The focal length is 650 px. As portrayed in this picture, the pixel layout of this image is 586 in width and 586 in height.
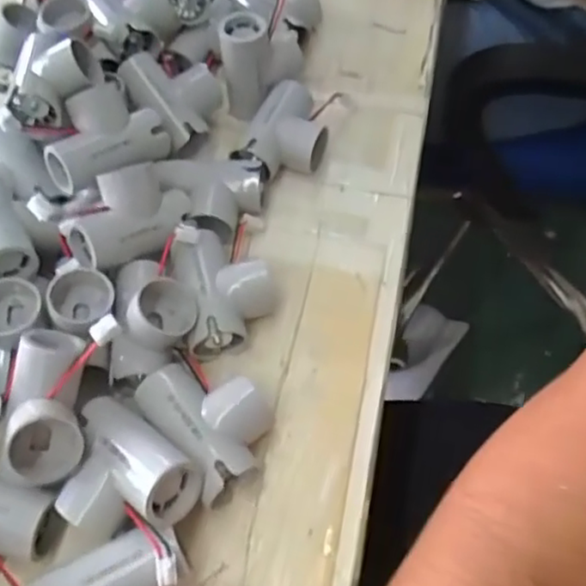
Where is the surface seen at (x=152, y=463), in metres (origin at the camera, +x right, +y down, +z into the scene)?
(-0.068, 0.082, 0.316)

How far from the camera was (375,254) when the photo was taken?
424mm

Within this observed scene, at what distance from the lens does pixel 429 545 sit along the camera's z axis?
299mm

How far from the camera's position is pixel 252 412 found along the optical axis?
0.345 meters

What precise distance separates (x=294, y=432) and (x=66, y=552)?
0.432 ft

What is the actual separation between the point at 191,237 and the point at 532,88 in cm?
42.1

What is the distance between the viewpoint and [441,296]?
3.977 feet

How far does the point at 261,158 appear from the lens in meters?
0.438

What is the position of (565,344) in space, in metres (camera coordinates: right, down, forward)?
(0.507, 0.095, 1.231)

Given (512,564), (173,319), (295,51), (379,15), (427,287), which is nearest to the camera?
(512,564)

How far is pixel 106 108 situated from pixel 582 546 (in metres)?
0.349

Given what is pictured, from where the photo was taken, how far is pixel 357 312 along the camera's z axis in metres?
0.406

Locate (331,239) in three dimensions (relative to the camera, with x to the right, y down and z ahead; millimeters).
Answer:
(25, -36, 429)

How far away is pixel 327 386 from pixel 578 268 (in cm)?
106.7

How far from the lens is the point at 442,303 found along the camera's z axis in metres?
1.217

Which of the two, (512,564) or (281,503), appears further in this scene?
(281,503)

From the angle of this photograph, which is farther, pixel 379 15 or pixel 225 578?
pixel 379 15

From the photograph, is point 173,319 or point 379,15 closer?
point 173,319

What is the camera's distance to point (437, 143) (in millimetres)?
780

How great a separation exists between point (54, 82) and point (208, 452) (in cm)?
24.5

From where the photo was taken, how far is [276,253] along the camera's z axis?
0.422 m

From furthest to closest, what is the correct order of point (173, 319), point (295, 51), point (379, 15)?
point (379, 15) → point (295, 51) → point (173, 319)
